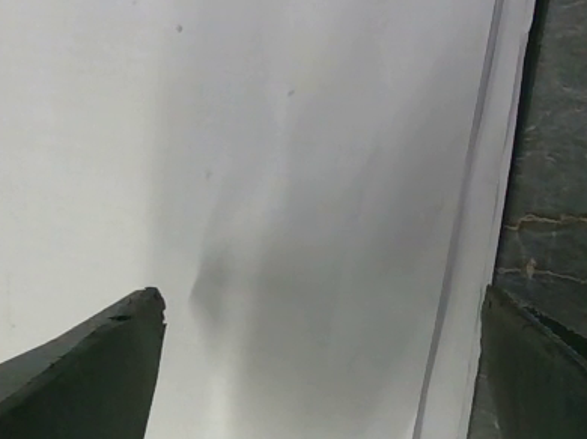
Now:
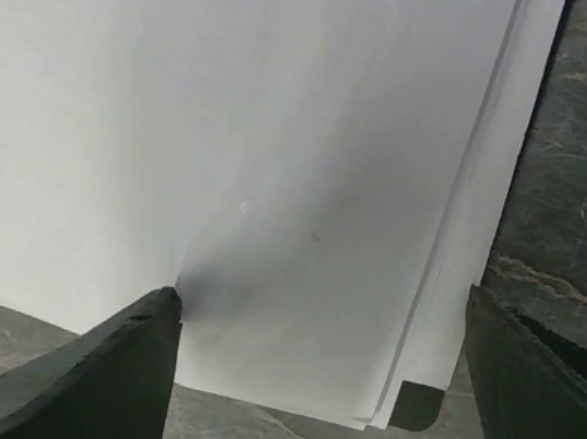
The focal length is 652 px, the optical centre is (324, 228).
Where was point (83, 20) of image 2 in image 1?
[75, 264]
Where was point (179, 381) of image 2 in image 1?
out of view
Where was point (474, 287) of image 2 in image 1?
on the gripper
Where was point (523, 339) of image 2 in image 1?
on the gripper
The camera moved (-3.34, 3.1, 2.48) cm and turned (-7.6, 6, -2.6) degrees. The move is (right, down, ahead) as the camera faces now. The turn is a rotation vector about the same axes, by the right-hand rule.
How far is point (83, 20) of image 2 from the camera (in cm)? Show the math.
Match in image 1: (75, 264)
Lens distortion: small
Corrected for the turn = (75, 264) rotated by (7.6, -6, 2.6) degrees = (-7, 163)
Shift in y = 163 - 20 = 143 px
Pixels from centre = 163 - 228 = -65 px
Depth = (focal length · move down - pixels from centre · move ahead) / shift = (652 · 3.1 - (-65) · 2.48) / 143 = (2021.2 - (-161.2)) / 143 = 2182.4 / 143 = 15.3 cm
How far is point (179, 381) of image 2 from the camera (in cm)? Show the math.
Match in image 1: out of view, so can't triangulate
Estimated depth ≈ 17.7 cm
